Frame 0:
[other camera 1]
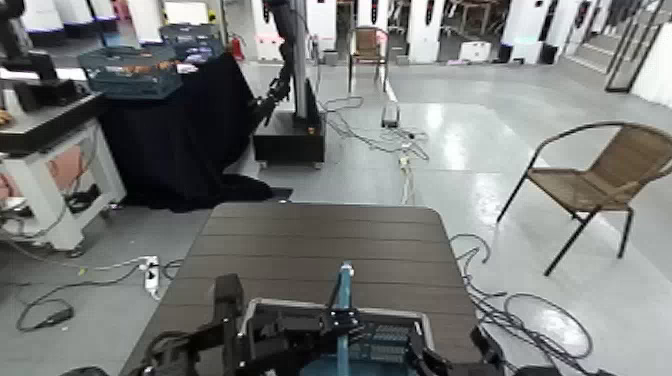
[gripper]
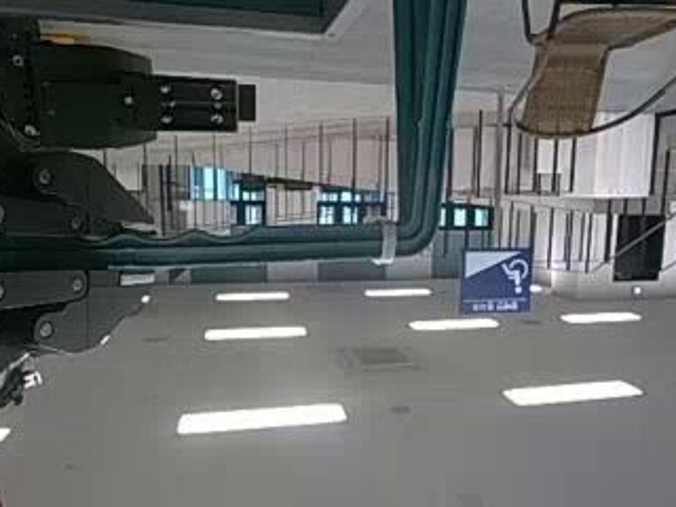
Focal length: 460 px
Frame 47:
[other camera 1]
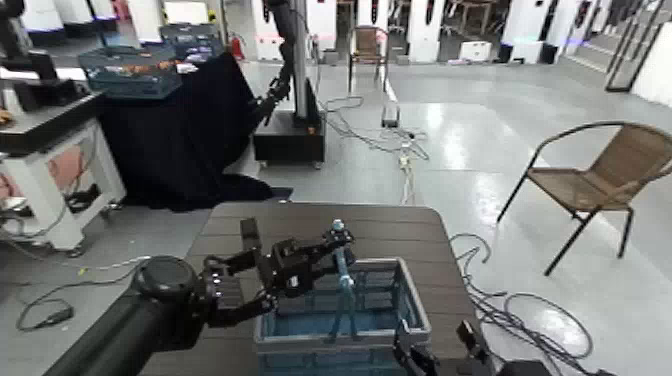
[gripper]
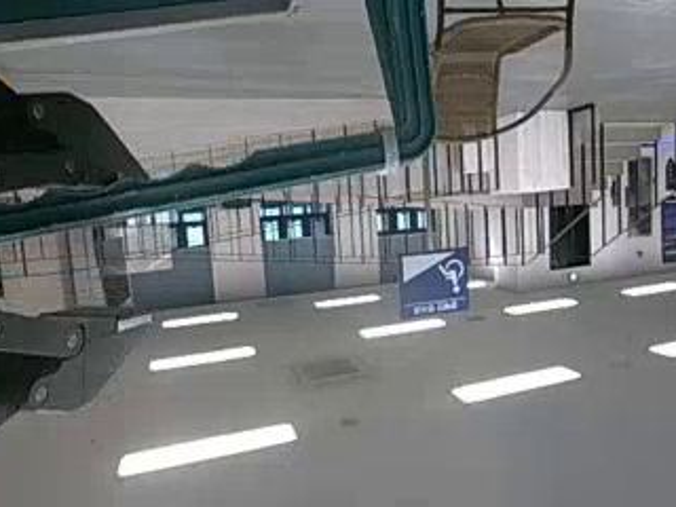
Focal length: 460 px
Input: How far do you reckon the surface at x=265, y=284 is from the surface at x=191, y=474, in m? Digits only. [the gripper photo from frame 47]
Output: 5.62
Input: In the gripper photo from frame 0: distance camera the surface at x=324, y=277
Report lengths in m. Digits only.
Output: 8.65
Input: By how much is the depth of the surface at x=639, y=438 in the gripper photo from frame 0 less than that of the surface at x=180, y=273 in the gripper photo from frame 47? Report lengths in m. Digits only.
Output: 5.09
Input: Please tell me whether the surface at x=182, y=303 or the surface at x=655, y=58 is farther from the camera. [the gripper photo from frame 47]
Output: surface at x=182, y=303
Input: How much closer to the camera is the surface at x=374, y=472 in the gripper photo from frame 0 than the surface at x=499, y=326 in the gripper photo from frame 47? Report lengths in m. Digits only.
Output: 2.81
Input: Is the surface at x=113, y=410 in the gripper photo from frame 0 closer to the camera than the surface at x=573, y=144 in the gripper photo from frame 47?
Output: yes
